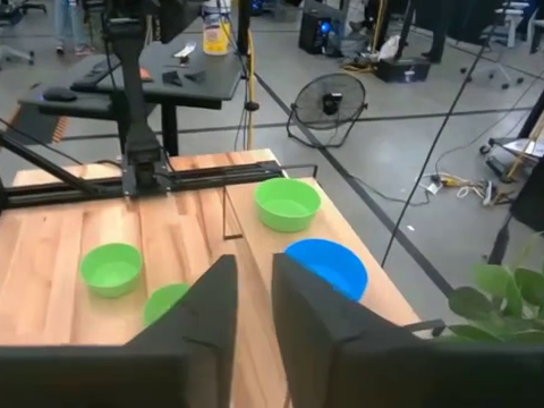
the plant at (x=525, y=307) left or right of hand: Right
camera range to the plant at (x=525, y=307): 266 millimetres
Cam-frame TCP up/down to face the plant at (x=525, y=307): Down
